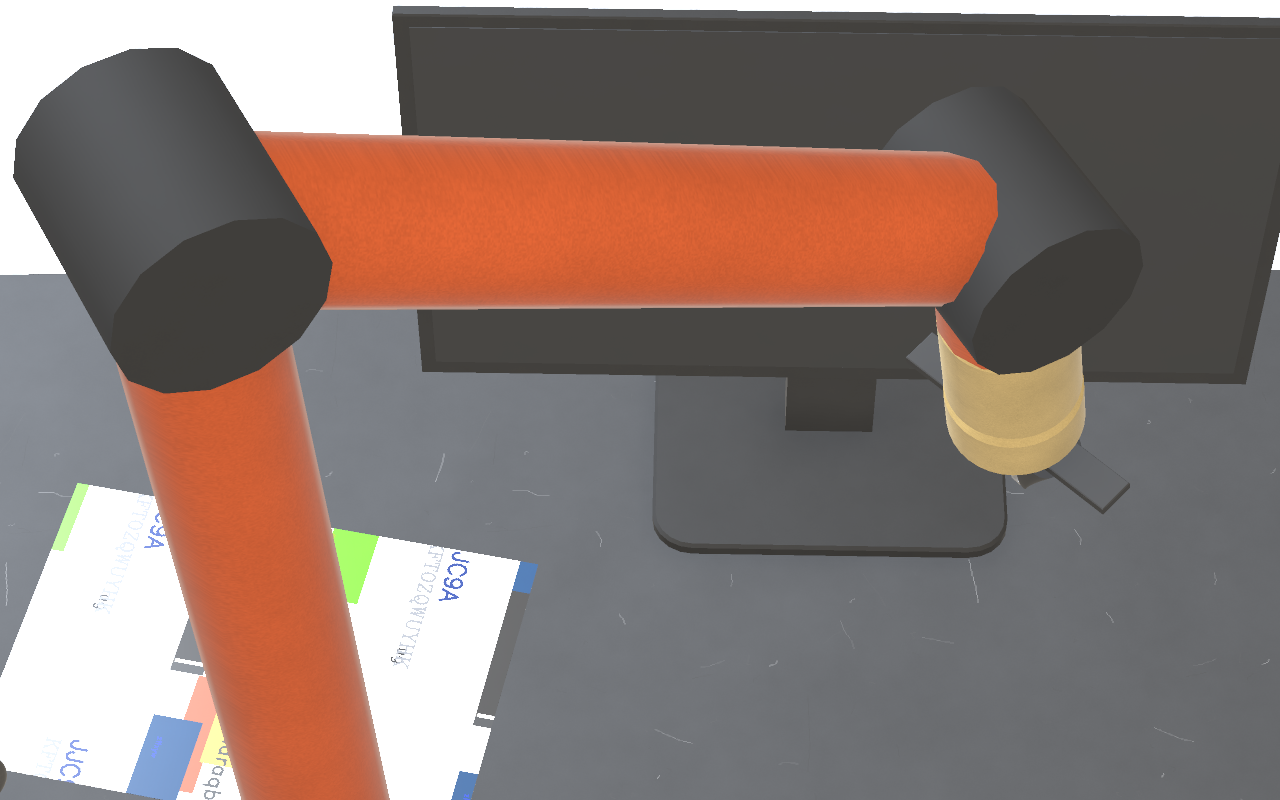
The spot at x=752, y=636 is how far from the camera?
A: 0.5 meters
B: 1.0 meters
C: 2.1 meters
C
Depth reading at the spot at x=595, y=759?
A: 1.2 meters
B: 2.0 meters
B
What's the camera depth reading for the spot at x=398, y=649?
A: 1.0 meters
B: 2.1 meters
B
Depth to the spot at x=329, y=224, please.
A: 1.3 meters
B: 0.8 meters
A
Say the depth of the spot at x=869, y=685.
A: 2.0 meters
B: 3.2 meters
A
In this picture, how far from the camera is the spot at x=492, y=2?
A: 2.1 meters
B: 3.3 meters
B
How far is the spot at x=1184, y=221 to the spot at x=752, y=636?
0.4 meters
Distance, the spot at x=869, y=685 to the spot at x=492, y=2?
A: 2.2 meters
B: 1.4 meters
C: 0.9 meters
B
